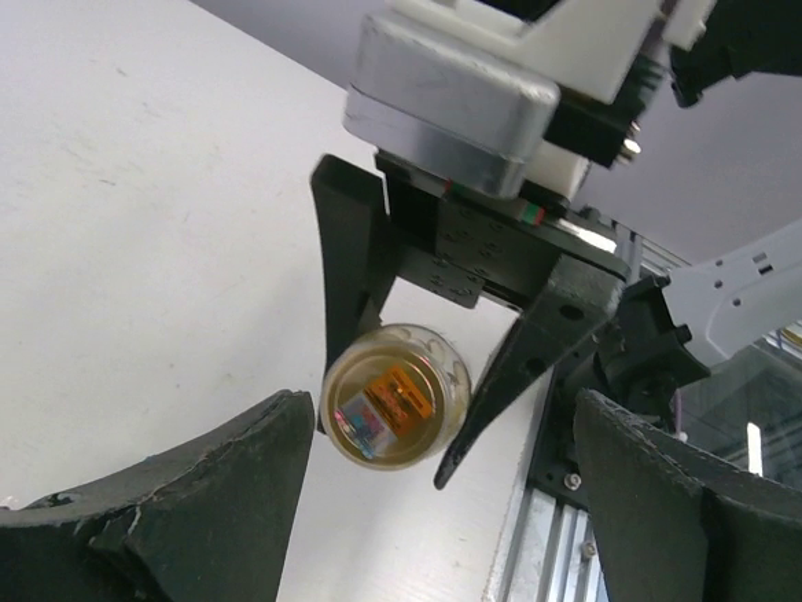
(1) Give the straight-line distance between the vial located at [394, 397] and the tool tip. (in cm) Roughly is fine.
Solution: My estimate: 2 cm.
